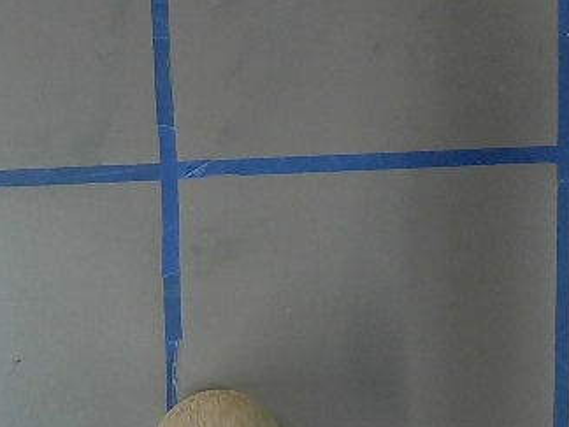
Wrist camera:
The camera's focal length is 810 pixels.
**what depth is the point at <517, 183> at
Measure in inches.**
19.9 in

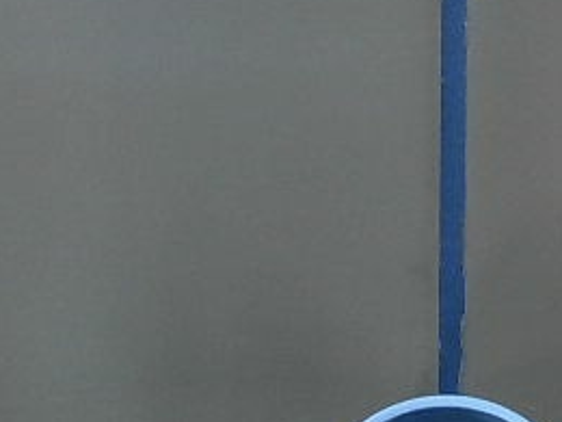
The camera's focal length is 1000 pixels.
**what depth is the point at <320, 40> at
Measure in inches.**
15.7 in

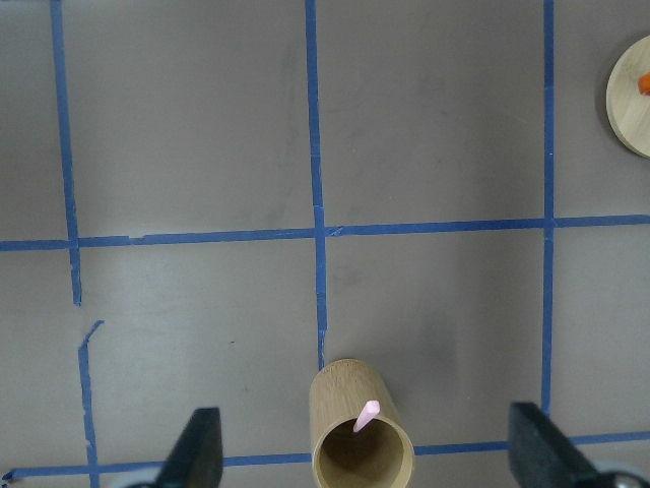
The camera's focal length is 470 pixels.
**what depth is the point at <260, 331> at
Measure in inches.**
19.1 in

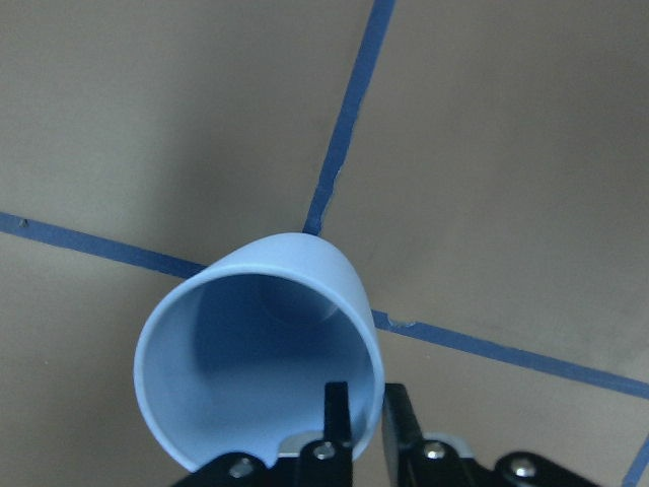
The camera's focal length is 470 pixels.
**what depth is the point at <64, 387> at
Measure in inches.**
10.2 in

